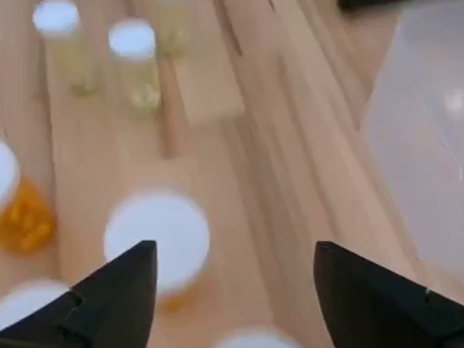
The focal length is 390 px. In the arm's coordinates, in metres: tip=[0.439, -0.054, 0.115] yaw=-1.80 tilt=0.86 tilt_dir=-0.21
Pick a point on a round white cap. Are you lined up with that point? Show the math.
Round white cap: pixel (158, 215)
Where the gripper would land, going straight down: (229, 329)
Error right in the image ≈ -0.032 m
Error up in the image ≈ 0.037 m
Image right, in the arm's axes = (cos(yaw), sin(yaw)) = (cos(-1.80), sin(-1.80)) = (-0.227, -0.974)
Image up, in the arm's axes = (-sin(yaw), cos(yaw)) = (0.974, -0.227)
Move = error right × image right + error up × image up = -0.032 × (-0.227, -0.974) + 0.037 × (0.974, -0.227) = (0.043, 0.023) m
Goal = tip + move = (0.439, -0.054) + (0.043, 0.023) = (0.482, -0.031) m
Length of the move = √(0.043² + 0.023²) = 0.049 m
Lined up (within 0.02 m)? 0.049 ≥ 0.02, so no
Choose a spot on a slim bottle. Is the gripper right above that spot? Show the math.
Slim bottle: pixel (55, 16)
Where the gripper would land, going straight down: (229, 329)
Error right in the image ≈ -0.100 m
Error up in the image ≈ 0.167 m
Image right, in the arm's axes = (cos(yaw), sin(yaw)) = (cos(-1.80), sin(-1.80)) = (-0.227, -0.974)
Image up, in the arm's axes = (-sin(yaw), cos(yaw)) = (0.974, -0.227)
Move = error right × image right + error up × image up = -0.100 × (-0.227, -0.974) + 0.167 × (0.974, -0.227) = (0.185, 0.059) m
Goal = tip + move = (0.439, -0.054) + (0.185, 0.059) = (0.624, 0.005) m
Length of the move = √(0.185² + 0.059²) = 0.194 m
Lined up (within 0.02 m)? 0.194 ≥ 0.02, so no
